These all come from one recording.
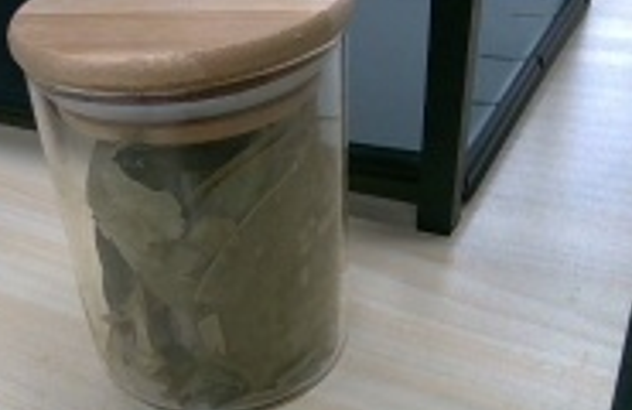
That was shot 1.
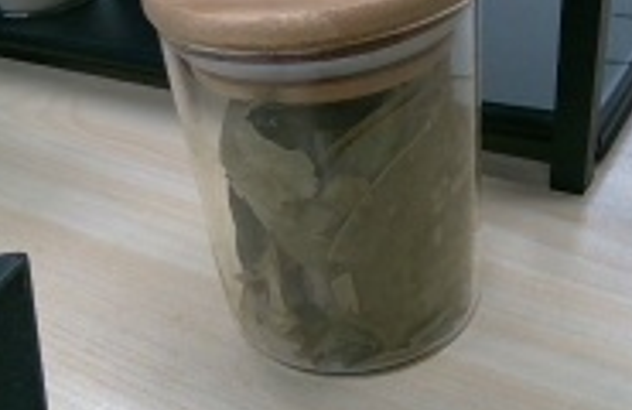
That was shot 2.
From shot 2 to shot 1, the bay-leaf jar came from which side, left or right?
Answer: Right
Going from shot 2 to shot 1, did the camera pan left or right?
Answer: Right
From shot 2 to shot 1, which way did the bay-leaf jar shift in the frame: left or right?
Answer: Left
